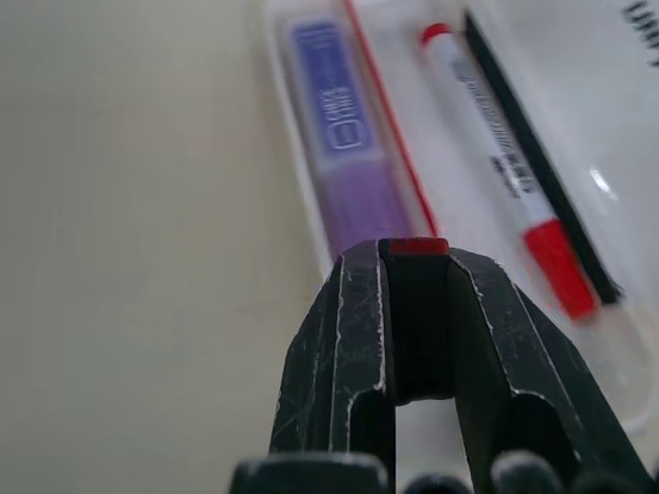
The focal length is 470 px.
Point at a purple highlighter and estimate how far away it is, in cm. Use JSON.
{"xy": [360, 202], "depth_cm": 15.9}
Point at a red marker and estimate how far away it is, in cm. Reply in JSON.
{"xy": [532, 213], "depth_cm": 16.3}
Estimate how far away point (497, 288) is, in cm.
7.4
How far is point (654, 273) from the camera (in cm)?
14.7
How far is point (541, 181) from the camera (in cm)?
16.8
